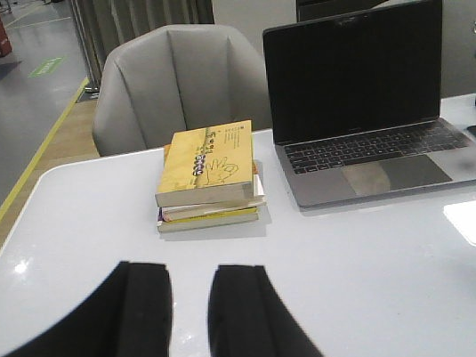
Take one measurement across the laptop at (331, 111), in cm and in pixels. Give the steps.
True span ≈ 29.5 cm
Endpoints: (273, 122), (439, 91)
Span in the image = √((439 − 273)² + (122 − 91)²) = 169 px
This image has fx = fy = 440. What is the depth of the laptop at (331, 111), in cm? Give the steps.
Depth = focal length × true span ÷ span in the image = 440 × 29.5 ÷ 169 = 76.8 cm
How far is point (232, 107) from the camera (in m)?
1.161
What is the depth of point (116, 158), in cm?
91.4
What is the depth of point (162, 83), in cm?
114.2
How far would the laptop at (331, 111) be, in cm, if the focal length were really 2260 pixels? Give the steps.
Depth = focal length × true span ÷ span in the image = 2260 × 29.5 ÷ 169 = 394.5 cm
